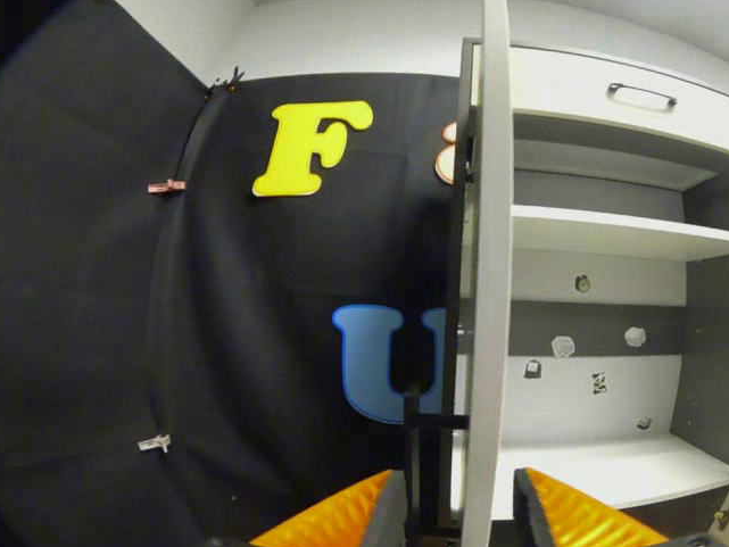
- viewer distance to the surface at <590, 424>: 36.5 centimetres.
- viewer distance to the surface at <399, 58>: 55.9 centimetres.
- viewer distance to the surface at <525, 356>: 39.5 centimetres.
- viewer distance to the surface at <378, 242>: 50.3 centimetres.
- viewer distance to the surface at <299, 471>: 49.2 centimetres.
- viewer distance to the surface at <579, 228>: 26.7 centimetres.
